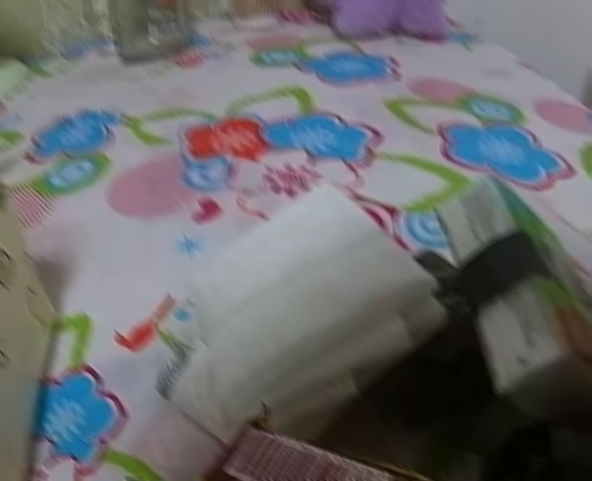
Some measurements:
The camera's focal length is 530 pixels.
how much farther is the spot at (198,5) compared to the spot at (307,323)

45.7 cm

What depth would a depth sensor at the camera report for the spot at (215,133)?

33.3 cm

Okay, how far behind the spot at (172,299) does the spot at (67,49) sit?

36.4 cm

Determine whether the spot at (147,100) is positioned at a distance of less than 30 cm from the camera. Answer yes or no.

no

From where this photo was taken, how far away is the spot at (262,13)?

54.3 cm

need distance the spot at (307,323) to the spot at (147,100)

31.5 cm

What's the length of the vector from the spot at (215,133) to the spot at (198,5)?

34.7 cm

